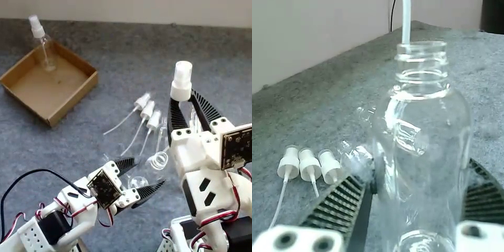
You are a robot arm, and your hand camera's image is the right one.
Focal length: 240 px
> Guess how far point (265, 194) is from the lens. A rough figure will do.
27 cm
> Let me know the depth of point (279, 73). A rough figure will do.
49 cm
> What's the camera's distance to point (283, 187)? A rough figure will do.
27 cm
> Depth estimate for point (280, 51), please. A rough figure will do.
48 cm
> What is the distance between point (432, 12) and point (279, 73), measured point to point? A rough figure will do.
56 cm
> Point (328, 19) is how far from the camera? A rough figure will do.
53 cm
